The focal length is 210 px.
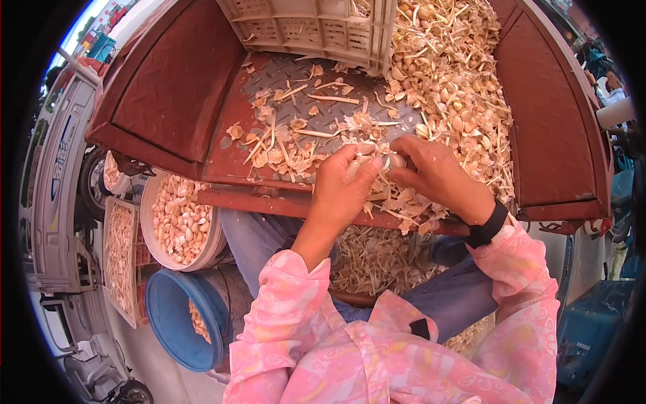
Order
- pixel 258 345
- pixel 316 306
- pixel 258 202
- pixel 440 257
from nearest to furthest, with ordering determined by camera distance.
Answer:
1. pixel 258 345
2. pixel 316 306
3. pixel 258 202
4. pixel 440 257

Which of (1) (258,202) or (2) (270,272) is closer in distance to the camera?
(2) (270,272)

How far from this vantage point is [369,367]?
185 millimetres

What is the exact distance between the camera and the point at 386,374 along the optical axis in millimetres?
169

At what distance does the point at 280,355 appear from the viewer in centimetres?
19.9

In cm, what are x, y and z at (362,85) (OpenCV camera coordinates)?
(5.5, -22.7, 33.6)

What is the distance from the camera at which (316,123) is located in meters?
0.330

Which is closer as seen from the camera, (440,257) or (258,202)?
(258,202)

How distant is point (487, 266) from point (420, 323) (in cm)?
16.6

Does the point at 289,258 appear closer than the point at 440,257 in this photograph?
Yes

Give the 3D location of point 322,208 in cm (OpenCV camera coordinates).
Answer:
(-1.0, 0.1, 21.1)

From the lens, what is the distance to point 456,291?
293 millimetres

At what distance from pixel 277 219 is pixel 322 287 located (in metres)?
0.193

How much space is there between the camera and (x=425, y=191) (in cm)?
24.2

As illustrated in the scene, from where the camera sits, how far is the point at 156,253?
15.37 inches

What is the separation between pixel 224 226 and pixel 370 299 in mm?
366

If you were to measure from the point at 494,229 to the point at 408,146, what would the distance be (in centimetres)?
15.1

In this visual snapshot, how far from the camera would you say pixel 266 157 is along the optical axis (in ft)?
1.031

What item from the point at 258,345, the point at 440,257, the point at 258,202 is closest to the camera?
the point at 258,345

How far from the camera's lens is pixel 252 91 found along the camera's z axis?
336 millimetres

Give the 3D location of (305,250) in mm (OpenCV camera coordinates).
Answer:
(-28, 45, 212)

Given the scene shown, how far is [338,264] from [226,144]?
0.490 metres

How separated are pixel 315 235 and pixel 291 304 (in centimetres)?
9.0
